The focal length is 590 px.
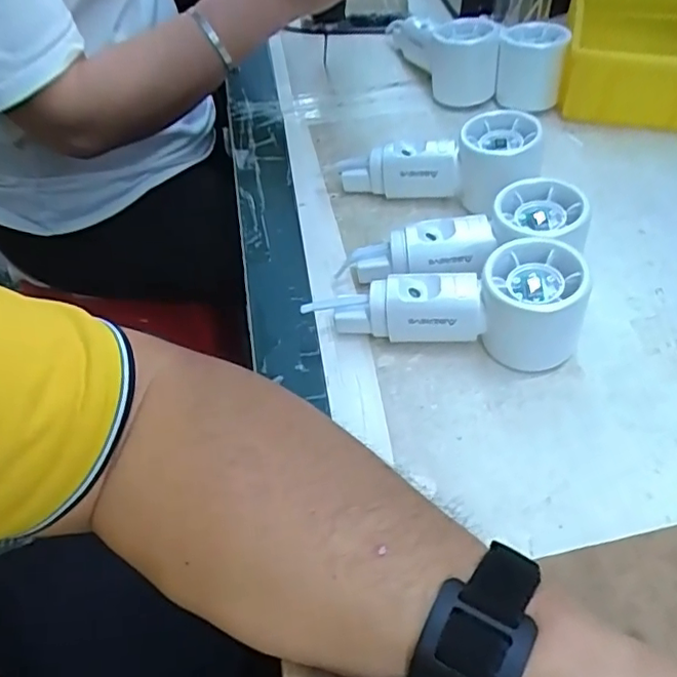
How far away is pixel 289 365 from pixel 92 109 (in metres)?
0.401

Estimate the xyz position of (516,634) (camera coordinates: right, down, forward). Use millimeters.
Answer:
(61, 101, 203)

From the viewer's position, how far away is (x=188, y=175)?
72.3 cm

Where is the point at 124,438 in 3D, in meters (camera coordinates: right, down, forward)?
(-0.093, 0.044, 0.260)

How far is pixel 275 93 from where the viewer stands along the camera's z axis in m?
0.575

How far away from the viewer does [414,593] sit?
216 millimetres

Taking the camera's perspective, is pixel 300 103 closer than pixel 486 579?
No

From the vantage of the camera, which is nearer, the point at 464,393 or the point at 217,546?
the point at 217,546

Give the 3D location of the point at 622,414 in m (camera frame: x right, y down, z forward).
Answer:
(0.162, 0.044, 0.340)

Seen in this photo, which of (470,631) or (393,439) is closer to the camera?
(470,631)

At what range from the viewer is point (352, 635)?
0.220 m

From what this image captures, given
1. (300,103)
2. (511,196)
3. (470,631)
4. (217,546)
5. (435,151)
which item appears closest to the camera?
(470,631)

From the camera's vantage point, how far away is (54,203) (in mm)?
664

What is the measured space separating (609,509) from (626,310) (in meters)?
0.146

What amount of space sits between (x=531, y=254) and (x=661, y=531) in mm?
159

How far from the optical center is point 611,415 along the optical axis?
13.38 inches

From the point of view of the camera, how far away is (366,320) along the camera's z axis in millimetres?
363

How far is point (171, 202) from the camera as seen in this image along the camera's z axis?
727 millimetres

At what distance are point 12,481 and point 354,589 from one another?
0.439ft

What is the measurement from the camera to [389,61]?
0.628 m

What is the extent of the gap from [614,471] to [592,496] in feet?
0.069

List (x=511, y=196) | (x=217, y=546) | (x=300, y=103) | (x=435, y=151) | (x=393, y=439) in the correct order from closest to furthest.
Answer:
1. (x=217, y=546)
2. (x=393, y=439)
3. (x=511, y=196)
4. (x=435, y=151)
5. (x=300, y=103)

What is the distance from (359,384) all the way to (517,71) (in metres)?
0.348
